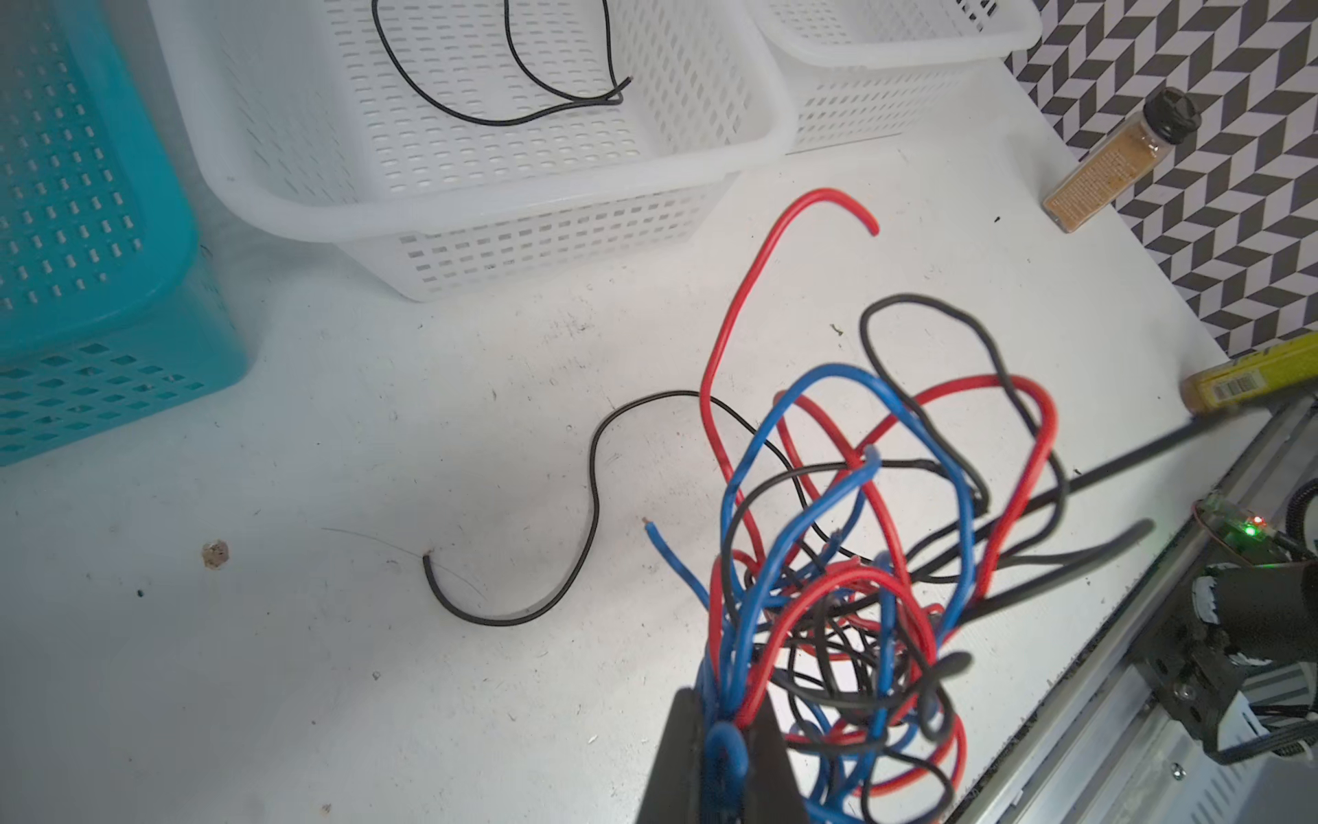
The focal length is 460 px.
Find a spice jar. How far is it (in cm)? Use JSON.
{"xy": [1164, 121], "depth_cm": 38.0}
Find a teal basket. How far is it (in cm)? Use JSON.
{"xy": [171, 347], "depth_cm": 19.6}
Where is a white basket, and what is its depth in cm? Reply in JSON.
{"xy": [331, 158], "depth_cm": 26.4}
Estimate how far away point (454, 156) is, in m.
0.31
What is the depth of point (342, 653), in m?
0.22
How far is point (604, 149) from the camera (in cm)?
34.4
